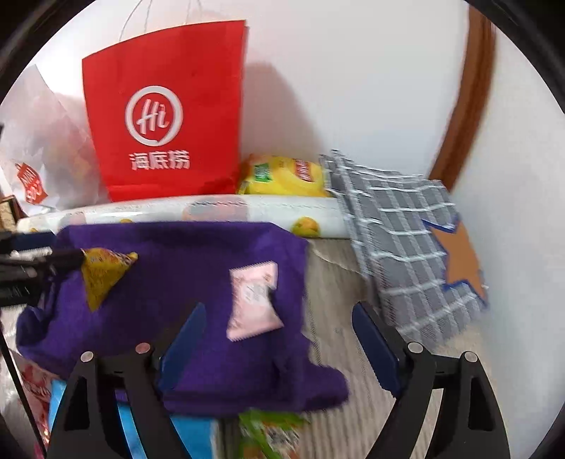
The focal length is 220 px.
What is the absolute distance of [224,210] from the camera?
261mm

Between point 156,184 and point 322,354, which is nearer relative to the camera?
point 322,354

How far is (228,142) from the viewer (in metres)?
0.243

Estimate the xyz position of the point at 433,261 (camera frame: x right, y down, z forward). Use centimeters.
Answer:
(22.7, 2.3, 26.2)

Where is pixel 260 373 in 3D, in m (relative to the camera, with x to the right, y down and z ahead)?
(-0.016, 0.115, 0.171)

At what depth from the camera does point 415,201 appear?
0.322 meters

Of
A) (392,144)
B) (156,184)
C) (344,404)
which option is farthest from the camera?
(392,144)

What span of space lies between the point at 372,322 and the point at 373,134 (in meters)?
0.408

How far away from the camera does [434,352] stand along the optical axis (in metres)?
0.197

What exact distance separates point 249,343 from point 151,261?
156mm

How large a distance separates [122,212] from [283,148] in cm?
29.6

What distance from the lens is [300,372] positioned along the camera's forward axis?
0.150 m

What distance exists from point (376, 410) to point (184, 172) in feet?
1.201

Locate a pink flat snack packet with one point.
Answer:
(253,300)

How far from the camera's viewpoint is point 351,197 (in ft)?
0.841

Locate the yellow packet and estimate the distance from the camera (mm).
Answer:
(102, 272), 180 mm

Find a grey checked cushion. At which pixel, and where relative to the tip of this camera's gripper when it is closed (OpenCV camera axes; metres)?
[405,240], offset (0.180, -0.044, 0.144)

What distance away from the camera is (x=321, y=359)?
0.193m

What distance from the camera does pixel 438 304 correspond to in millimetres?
217

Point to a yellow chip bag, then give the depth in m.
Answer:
[286, 174], 0.331 m

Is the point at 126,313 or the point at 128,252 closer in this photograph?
the point at 126,313
